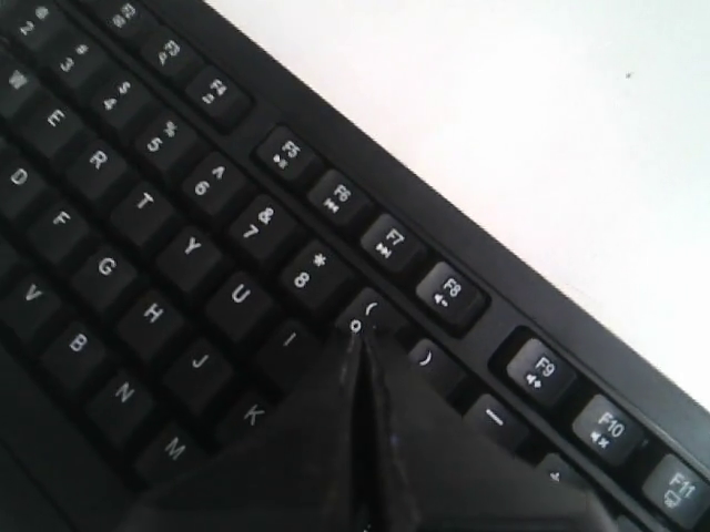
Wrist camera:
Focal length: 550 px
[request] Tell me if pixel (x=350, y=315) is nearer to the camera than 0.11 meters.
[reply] no
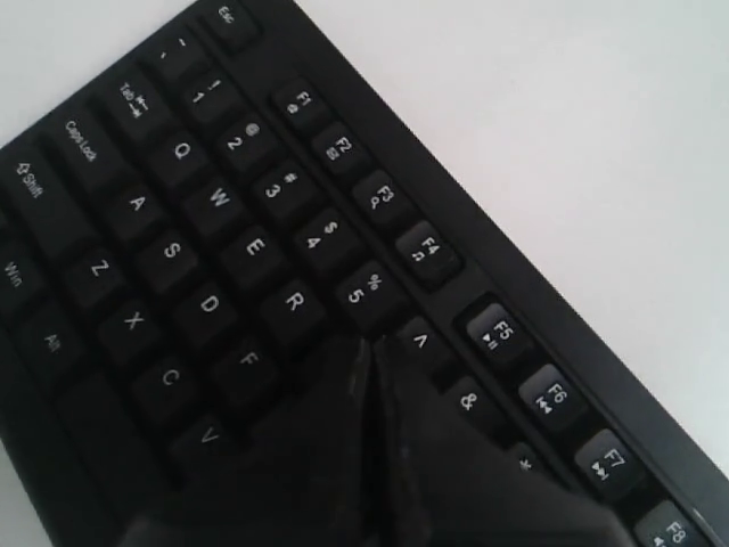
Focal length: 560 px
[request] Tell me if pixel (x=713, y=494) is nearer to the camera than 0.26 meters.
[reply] yes
